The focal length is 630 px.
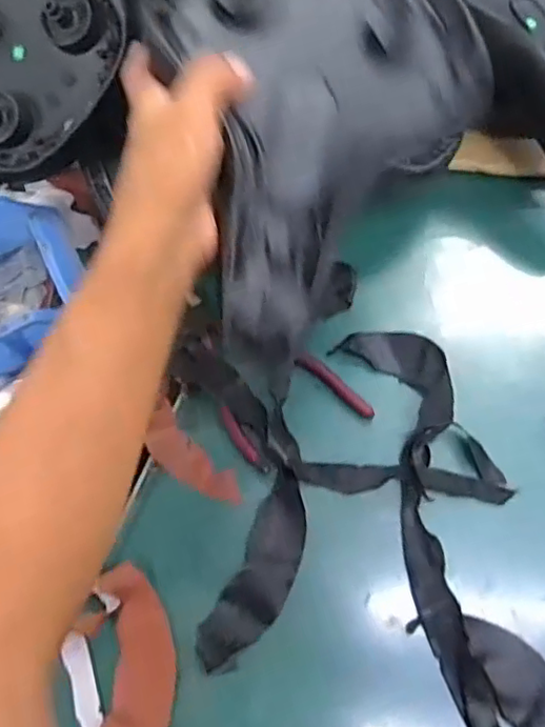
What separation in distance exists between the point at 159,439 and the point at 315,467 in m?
0.110

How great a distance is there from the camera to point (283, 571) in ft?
1.409

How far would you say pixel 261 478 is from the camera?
45.0cm

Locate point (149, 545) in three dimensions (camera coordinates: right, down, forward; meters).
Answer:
(-0.079, 0.117, 0.440)

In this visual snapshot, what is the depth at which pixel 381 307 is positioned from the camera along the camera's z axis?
0.499 meters

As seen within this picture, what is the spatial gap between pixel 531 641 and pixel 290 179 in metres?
0.322

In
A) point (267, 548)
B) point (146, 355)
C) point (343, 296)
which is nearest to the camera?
point (146, 355)

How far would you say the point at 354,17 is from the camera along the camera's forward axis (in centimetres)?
33.2

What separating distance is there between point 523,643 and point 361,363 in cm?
20.4

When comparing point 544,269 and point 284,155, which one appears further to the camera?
point 544,269

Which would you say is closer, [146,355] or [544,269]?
[146,355]

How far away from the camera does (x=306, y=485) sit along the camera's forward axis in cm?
45.1

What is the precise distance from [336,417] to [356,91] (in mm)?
230

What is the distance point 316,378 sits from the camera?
1.549 feet

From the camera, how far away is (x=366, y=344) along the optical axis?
1.570ft

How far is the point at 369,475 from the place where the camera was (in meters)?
0.451

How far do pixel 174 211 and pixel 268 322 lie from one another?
2.86 inches

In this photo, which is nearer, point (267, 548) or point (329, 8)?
point (329, 8)

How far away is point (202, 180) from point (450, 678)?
32.6 cm

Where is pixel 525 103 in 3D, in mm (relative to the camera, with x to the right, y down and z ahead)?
(196, -200, 460)

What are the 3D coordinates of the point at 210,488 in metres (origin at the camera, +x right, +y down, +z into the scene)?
(-0.041, 0.083, 0.449)

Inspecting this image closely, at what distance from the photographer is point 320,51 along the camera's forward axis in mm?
329

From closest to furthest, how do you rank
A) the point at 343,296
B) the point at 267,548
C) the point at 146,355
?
the point at 146,355
the point at 267,548
the point at 343,296
